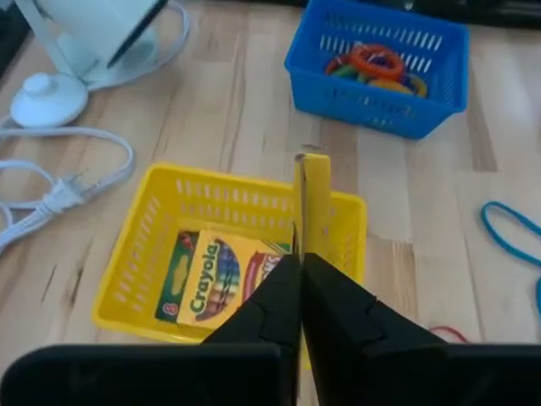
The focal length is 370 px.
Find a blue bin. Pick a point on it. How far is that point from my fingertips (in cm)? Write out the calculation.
Where the fingertips would meet: pixel (303, 270), depth ≈ 11.0 cm
Blue bin: pixel (340, 24), depth ≈ 37.3 cm
Forward = object depth − fingertip depth = 37.3 − 11.0 = 26.3 cm
Right of the fingertips ≈ 6.3 cm
Down from the fingertips ≈ -20.6 cm
Distance = √(forward² + right² + down²) = √(26.3² + 6.3² + (-20.6)²) = 34.0 cm
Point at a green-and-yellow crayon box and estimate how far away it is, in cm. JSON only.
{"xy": [236, 259], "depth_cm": 26.9}
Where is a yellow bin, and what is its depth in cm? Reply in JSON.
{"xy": [191, 199], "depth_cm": 27.3}
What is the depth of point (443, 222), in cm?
30.7
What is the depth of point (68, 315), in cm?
25.8
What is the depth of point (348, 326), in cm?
6.4
